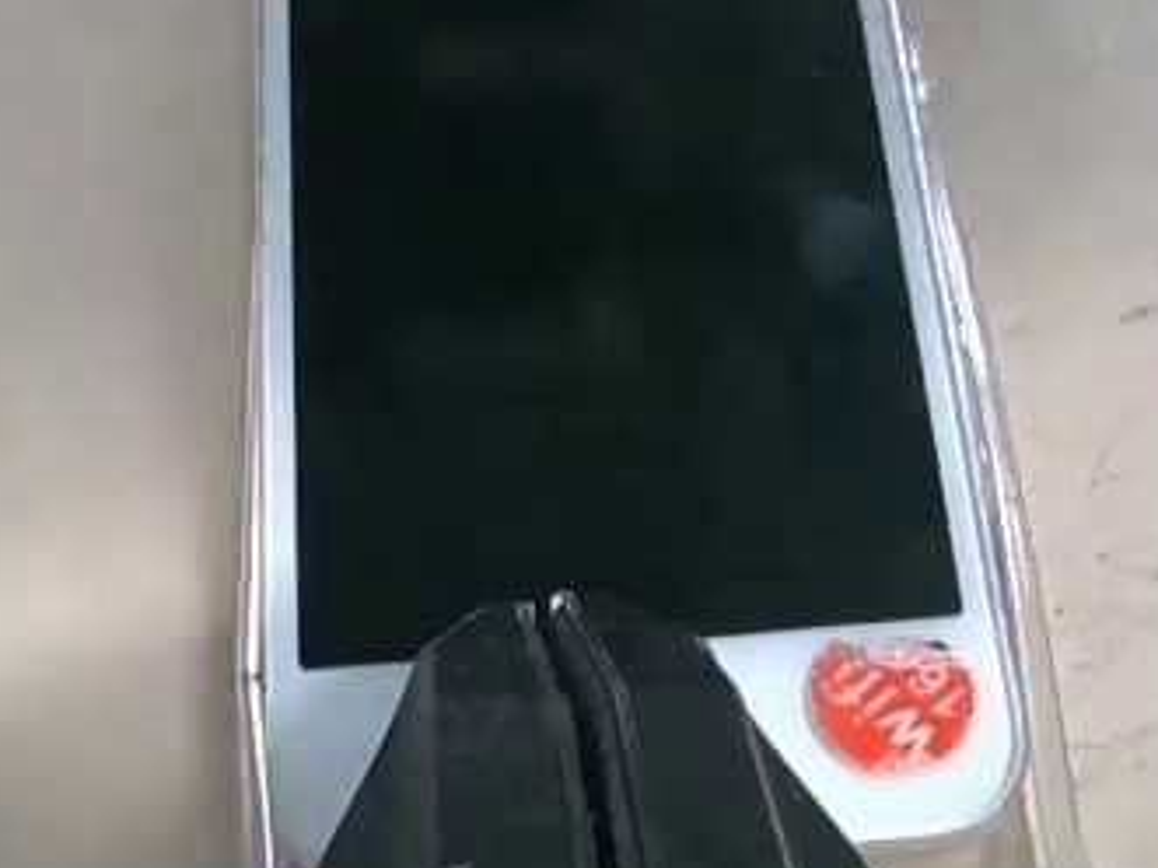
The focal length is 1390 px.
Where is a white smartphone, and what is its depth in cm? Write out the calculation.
Pixel: (610, 274)
Endpoints: (258, 303), (957, 279)
Apparent size = sqrt((957 - 258)^2 + (303 - 279)^2) = 699 px
Actual size ≈ 6.0 cm
Depth = focal length * actual size / apparent size = 1390 * 6.0 / 699 = 11.9 cm
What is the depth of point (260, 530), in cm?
11.7
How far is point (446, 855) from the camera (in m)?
0.066
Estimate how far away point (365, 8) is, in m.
0.133
